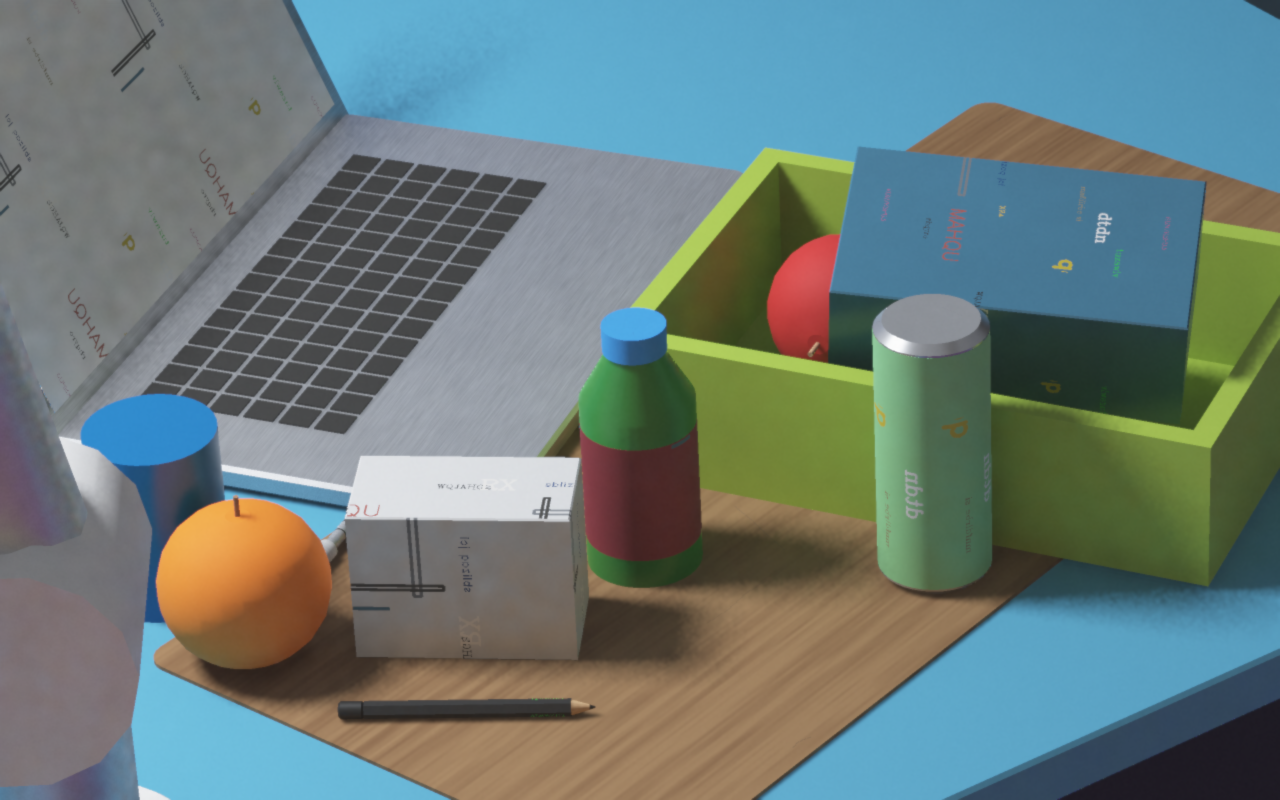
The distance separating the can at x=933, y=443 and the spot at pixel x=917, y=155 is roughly 0.18 metres.
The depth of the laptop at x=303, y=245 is 2.61 metres.
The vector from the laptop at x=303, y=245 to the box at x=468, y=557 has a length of 0.38 metres.
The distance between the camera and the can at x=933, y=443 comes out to 2.28 metres.
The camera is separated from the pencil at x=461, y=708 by 2.25 metres.
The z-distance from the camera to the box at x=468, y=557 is 2.27 metres.
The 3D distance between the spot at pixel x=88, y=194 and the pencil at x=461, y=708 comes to 0.41 metres.
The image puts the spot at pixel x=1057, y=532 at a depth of 2.34 metres.
